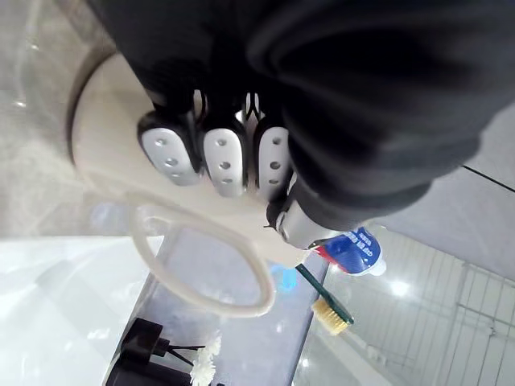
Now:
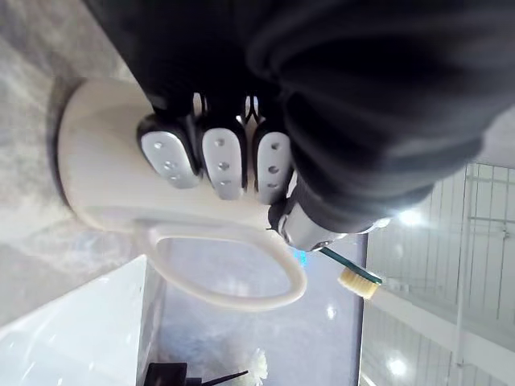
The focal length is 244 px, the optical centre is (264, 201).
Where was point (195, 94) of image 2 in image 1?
on the gripper
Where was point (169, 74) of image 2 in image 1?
on the gripper
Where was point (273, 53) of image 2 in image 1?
on the gripper
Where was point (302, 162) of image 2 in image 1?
on the gripper
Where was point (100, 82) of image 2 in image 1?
hidden
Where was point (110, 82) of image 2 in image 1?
hidden
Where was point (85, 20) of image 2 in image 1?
hidden
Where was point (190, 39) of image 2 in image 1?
on the gripper
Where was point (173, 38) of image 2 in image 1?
on the gripper
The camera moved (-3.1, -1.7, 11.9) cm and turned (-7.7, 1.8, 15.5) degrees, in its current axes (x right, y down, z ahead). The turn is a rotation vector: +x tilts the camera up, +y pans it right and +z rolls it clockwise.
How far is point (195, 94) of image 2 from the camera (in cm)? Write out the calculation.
Same point in image 1: it moves with the camera, so can't triangulate
Estimated depth ≈ 8.5 cm
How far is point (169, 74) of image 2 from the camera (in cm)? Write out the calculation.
Same point in image 1: it moves with the camera, so can't triangulate
Estimated depth ≈ 7.7 cm
